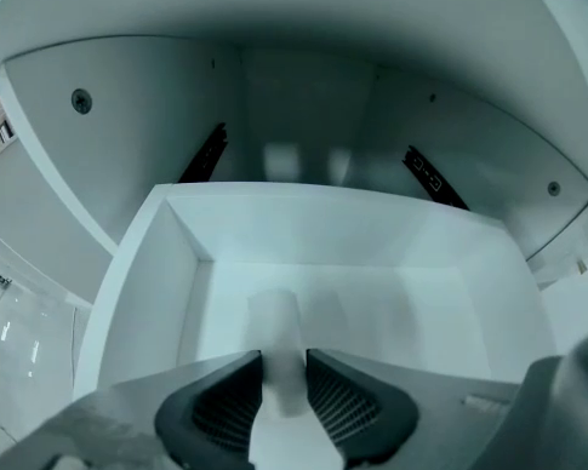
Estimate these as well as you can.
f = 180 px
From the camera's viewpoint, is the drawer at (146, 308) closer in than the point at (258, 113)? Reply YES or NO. YES.
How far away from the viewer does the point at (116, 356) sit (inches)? About 2.1 in.
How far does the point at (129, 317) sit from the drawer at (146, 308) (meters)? About 0.015 m.
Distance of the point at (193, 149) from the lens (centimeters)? About 19.6 cm.
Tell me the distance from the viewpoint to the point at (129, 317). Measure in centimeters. About 6.8 cm.
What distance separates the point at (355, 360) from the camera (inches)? About 3.1 in.
